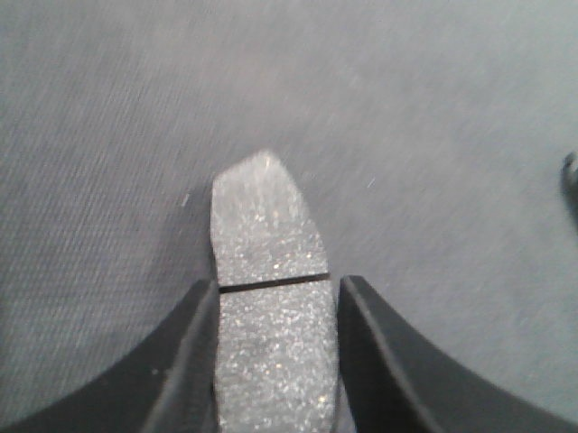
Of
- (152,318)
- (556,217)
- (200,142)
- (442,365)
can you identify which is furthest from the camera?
(556,217)

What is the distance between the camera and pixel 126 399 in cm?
6.5

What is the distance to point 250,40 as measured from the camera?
0.188 metres

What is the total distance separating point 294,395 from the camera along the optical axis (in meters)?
0.110

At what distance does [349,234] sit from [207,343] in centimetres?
9.3

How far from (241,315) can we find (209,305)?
0.043 feet

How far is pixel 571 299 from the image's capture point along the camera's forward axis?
222 millimetres

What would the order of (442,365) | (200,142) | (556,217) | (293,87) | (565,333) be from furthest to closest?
(556,217) → (565,333) → (293,87) → (200,142) → (442,365)

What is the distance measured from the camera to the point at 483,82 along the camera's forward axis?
0.248m

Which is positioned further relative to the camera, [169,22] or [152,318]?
[169,22]

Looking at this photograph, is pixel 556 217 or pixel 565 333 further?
pixel 556 217

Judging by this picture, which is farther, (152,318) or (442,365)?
(152,318)

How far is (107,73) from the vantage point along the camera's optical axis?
0.514 feet

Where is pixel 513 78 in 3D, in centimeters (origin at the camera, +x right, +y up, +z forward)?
(13.8, 7.0, 26.2)

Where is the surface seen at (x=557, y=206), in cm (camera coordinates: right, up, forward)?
(15.0, -0.5, 24.1)

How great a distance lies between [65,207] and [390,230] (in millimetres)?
124

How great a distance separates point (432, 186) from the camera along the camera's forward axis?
20.6 centimetres

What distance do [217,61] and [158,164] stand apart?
0.170 feet

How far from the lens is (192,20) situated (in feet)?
0.588

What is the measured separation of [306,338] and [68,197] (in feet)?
0.278

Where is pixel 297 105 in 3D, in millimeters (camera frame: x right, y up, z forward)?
(8, 39, 188)

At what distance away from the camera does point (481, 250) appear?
206mm
